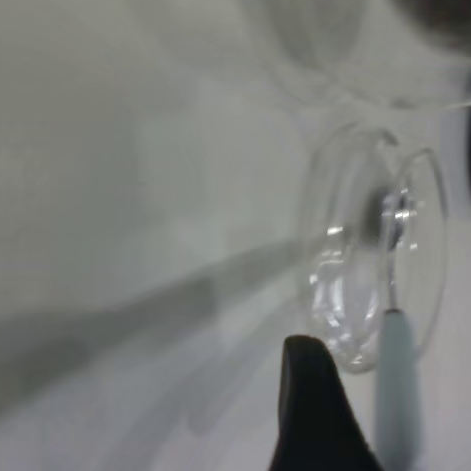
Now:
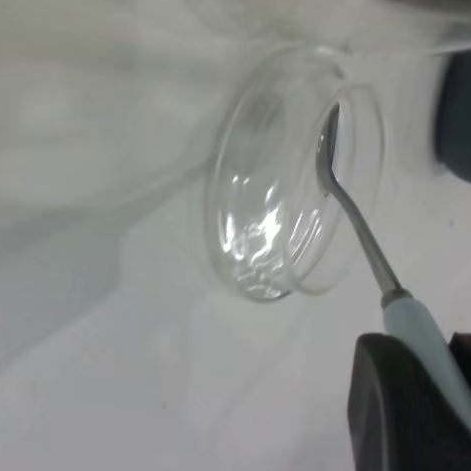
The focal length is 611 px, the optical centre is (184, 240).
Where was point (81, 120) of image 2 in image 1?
[209, 187]
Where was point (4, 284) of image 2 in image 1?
[162, 349]
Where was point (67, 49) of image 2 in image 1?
[196, 125]
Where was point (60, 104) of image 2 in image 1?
[193, 175]
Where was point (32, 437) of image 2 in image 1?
out of view
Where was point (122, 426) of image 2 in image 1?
out of view
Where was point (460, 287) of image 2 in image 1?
out of view
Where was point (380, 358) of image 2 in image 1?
on the gripper
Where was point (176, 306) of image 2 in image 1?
hidden
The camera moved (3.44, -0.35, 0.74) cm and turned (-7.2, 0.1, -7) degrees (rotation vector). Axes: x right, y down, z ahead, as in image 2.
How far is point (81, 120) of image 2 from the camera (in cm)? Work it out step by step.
Same point in image 1: (209, 187)
Lens distortion: small
Without the rotation = (209, 187) rotated by (7.2, -0.1, 7) degrees = (220, 112)
Parallax in x = 220 - 81 = 139 px
Pixels from centre = 220 - 184 = 36 px
Depth = (focal length * move right - pixels from centre * move ahead) / parallax = (611 * 3.44 - 36 * 0.74) / 139 = (2101.84 - 26.64) / 139 = 2075.2 / 139 = 14.9 cm
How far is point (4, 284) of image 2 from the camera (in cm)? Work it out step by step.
Same point in image 1: (162, 349)
Lens distortion: small
Without the rotation = (162, 349) rotated by (7.2, -0.1, 7) degrees = (153, 268)
Parallax in x = 153 - 4 = 149 px
Pixels from centre = 153 - 184 = -31 px
Depth = (focal length * move right - pixels from centre * move ahead) / parallax = (611 * 3.44 - (-31) * 0.74) / 149 = (2101.84 - (-22.94)) / 149 = 2124.78 / 149 = 14.3 cm
